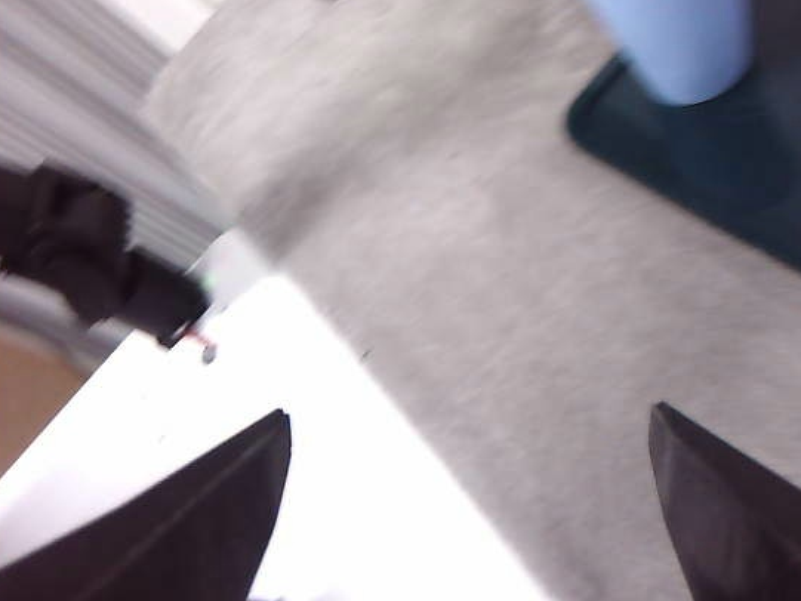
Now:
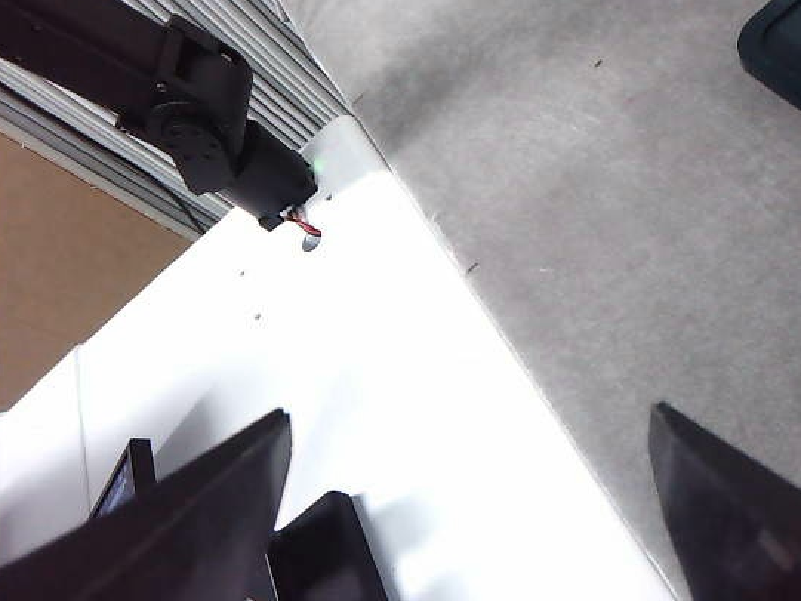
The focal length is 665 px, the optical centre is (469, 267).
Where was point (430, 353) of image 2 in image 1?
[334, 445]
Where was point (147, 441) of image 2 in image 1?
hidden
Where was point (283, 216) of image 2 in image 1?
[180, 333]
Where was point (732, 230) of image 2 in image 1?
[584, 285]
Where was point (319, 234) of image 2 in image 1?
[216, 346]
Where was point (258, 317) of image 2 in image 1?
[163, 438]
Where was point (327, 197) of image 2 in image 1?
[222, 308]
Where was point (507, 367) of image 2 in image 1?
[407, 446]
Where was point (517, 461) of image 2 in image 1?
[426, 535]
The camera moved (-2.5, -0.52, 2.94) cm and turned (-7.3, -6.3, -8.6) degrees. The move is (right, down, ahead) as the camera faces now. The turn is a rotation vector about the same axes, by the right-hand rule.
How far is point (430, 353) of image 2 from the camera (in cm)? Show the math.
Match in image 1: (334, 445)
Lens distortion: small
With the camera's turn undone = (334, 445) rotated by (7.3, 6.3, 8.6) degrees = (393, 339)
Parallax in x = 393 - 430 = -37 px
Pixels from centre = 393 - 469 = -76 px
Depth = (focal length * move right - pixels from centre * move ahead) / parallax = (665 * (-2.5) - (-76) * 2.94) / (-37) = (-1662.5 - (-223.44)) / (-37) = -1439.06 / (-37) = 38.9 cm
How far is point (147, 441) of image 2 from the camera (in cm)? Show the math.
Match in image 1: hidden, so can't triangulate
Estimated depth ~ 48.6 cm
